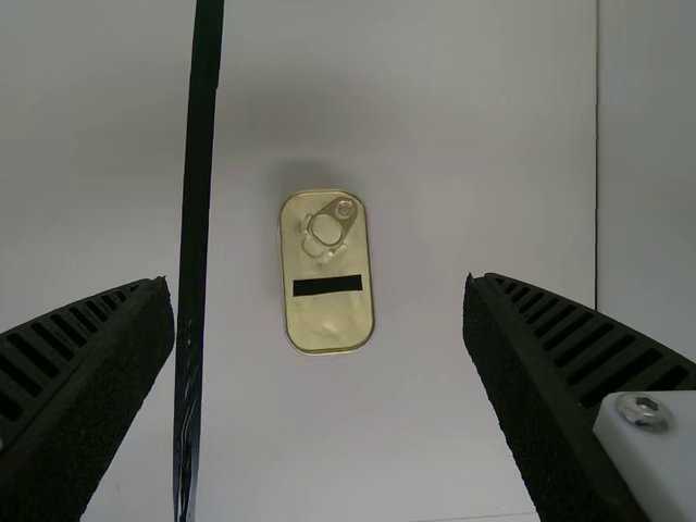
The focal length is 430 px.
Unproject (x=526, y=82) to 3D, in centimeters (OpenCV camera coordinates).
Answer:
(14.5, -14.4, 34.4)

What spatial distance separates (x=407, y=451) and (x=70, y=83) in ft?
1.161

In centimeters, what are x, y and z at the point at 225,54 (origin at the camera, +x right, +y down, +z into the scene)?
(-8.9, -14.9, 30.9)

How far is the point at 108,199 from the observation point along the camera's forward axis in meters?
0.292

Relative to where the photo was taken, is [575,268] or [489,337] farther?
[575,268]

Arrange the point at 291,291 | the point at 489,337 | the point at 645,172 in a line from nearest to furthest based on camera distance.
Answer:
the point at 489,337 → the point at 291,291 → the point at 645,172

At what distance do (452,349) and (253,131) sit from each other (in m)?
0.219

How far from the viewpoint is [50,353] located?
79 mm

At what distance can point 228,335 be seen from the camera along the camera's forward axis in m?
0.299

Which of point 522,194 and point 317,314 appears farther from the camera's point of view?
point 522,194

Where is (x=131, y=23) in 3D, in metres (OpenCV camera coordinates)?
(-0.154, -0.168, 0.300)

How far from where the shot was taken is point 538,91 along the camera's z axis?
34.5 cm

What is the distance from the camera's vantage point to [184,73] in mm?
303

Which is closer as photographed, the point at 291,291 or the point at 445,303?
the point at 291,291

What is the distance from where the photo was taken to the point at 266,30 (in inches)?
12.36

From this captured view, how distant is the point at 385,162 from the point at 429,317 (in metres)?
0.121

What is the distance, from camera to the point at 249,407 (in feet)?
0.978

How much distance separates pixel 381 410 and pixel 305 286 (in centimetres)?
11.7

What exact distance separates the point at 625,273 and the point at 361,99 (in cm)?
23.8

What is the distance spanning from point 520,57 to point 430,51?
0.077 meters

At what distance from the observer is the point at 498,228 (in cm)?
33.4

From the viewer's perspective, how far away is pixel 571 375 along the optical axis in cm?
7.5

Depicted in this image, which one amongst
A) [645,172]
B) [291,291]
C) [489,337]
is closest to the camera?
[489,337]
